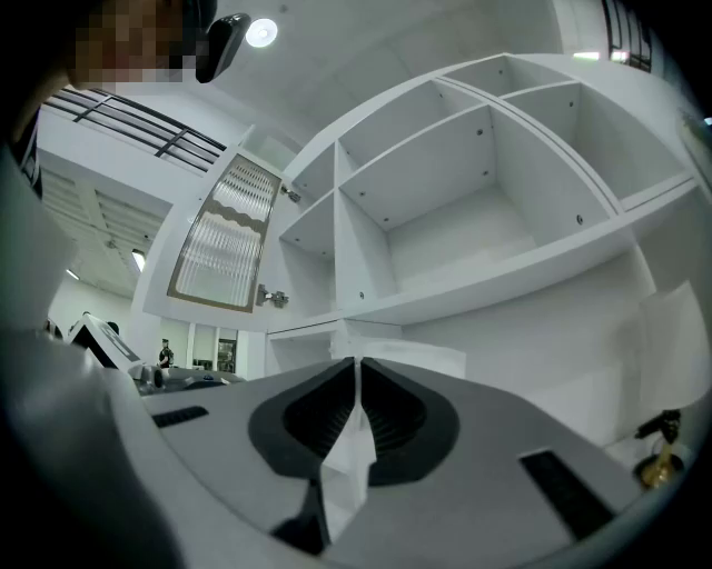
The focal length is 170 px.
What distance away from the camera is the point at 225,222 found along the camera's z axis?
1.329 ft

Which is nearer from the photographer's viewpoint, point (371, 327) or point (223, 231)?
point (371, 327)

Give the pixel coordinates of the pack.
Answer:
(413,358)

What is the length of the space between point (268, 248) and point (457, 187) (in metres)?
0.605

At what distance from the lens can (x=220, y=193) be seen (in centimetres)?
40.7

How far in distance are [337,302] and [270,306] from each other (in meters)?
0.277

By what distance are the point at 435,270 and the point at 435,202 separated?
21.0 cm

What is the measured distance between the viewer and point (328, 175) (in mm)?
668

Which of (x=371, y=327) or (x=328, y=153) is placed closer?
(x=371, y=327)

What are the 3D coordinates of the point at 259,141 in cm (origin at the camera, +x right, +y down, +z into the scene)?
(-232.0, -327.4, 294.2)

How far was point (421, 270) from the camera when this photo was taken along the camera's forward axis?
1.544 feet

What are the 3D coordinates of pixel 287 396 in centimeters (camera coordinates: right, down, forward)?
(-2.8, 4.6, 5.7)

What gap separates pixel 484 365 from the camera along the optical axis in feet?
1.019

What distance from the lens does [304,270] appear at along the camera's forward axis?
603mm

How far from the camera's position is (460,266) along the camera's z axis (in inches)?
15.96

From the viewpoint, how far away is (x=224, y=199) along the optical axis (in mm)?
414

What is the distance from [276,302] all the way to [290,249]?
0.685 ft

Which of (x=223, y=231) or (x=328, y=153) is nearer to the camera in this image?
(x=223, y=231)
